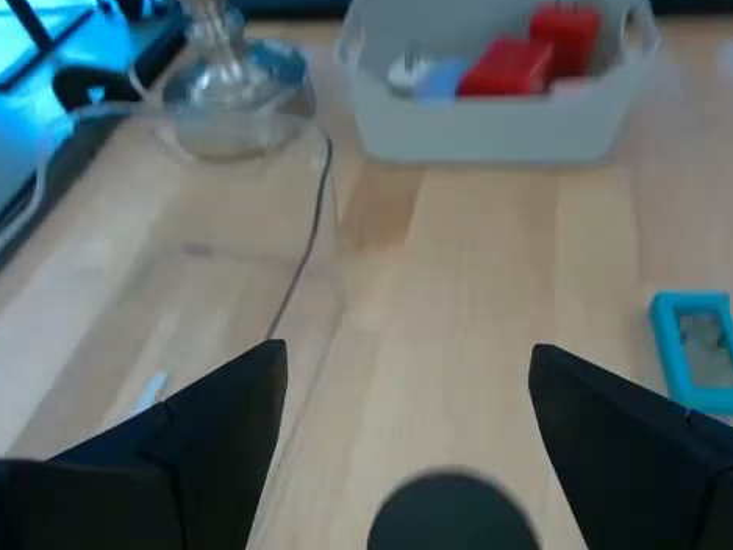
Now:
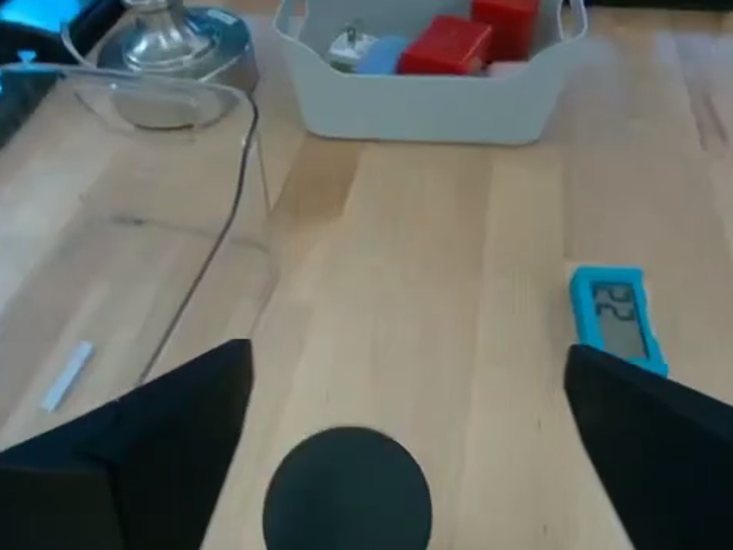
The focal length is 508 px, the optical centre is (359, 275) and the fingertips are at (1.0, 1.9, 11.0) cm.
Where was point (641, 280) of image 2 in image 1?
[728, 306]
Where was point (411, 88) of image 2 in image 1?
[472, 111]
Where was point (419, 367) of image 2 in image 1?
[493, 397]
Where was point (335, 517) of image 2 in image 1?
out of view
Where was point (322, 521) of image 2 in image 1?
out of view
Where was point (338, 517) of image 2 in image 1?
out of view
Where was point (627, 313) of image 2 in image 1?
[715, 340]
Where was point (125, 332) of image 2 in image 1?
[197, 360]
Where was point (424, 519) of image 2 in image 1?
out of view
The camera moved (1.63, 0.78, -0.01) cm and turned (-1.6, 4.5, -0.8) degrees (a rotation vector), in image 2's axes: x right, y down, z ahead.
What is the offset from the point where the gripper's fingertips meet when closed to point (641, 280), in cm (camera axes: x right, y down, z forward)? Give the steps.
Match in image 1: (728, 306)
Lens distortion: small, but the point shifts too little to triangulate reliably
Depth ≈ 27.3 cm
Right of the camera = (x - centre x) · depth / focal length = (641 - 359) · 27.3 / 508 = 15.2 cm
Down from the camera = (y - centre y) · depth / focal length = (280 - 275) · 27.3 / 508 = 0.3 cm
Offset = (right, down, depth) - fingertips = (15.2, 0.3, 27.3) - (1.0, 1.9, 11.0) = (14.2, -1.6, 16.3) cm
Between the fingers? no
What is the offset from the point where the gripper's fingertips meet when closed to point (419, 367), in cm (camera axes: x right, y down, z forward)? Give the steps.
Match in image 1: (493, 397)
Lens distortion: small
Without the rotation = (493, 397) rotated by (1.6, -4.5, 0.8) degrees = (449, 382)
Parallax in x = 449 - 419 = 30 px
Pixels from centre = 449 - 359 = 90 px
Depth = (focal length · move right - pixels from centre · move ahead) / parallax = (508 · 1.63 - 90 · (-0.01)) / 30 = (828.04 - (-0.9)) / 30 = 828.94 / 30 = 27.6 cm
Right of the camera = (x - centre x) · depth / focal length = (419 - 359) · 27.6 / 508 = 3.3 cm
Down from the camera = (y - centre y) · depth / focal length = (367 - 275) · 27.6 / 508 = 5.0 cm
Offset = (right, down, depth) - fingertips = (3.3, 5.0, 27.6) - (1.0, 1.9, 11.0) = (2.3, 3.1, 16.6) cm
Between the fingers? no
